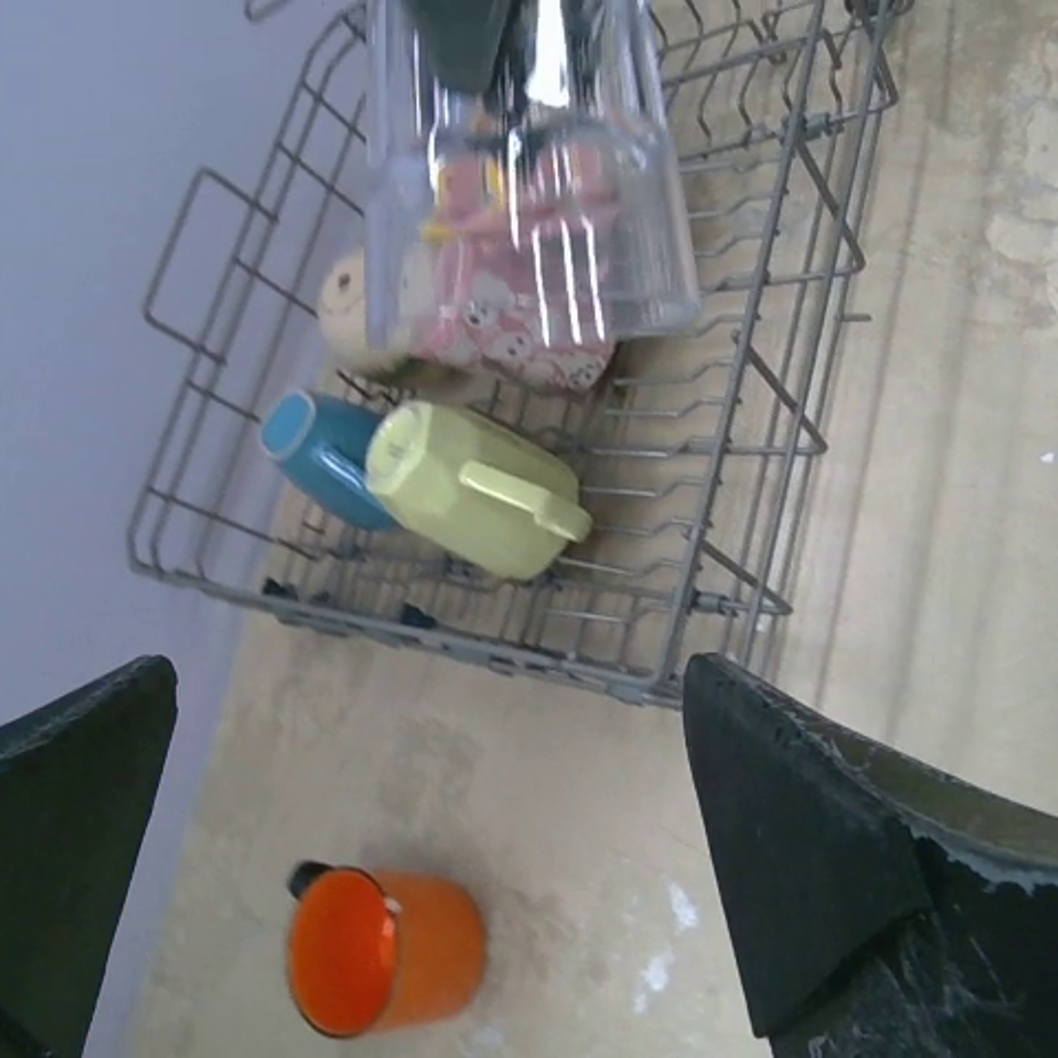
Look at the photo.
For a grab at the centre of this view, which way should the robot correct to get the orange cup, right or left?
left

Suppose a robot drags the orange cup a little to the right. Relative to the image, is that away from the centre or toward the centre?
toward the centre

